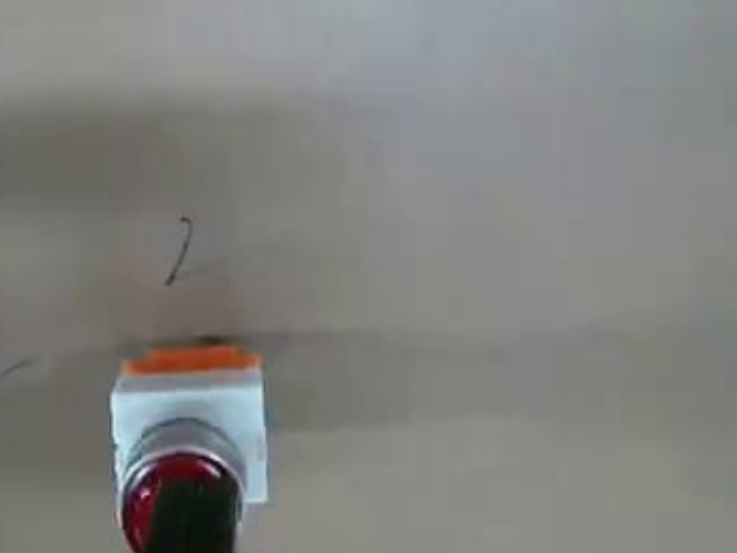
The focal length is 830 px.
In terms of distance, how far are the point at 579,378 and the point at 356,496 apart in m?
0.075

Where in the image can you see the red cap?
[138, 513]

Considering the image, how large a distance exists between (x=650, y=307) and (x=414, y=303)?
7.0 cm

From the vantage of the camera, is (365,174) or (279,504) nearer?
(365,174)

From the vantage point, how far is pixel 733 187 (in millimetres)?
253

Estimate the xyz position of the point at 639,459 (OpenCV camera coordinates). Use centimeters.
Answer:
(8.1, 5.5, 26.9)

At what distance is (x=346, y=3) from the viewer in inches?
8.78

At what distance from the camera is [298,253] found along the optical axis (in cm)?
23.8

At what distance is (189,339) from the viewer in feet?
0.785

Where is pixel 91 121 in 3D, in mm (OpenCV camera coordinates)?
(-77, -43, 220)

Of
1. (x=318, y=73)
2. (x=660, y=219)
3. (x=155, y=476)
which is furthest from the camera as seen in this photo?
(x=660, y=219)

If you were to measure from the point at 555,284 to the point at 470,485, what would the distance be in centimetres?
6.7

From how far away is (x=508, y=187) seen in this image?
243 millimetres

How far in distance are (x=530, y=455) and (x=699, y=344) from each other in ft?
0.196

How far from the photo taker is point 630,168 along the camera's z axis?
0.247m

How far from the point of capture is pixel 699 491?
0.902ft

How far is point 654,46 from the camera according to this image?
0.784 feet
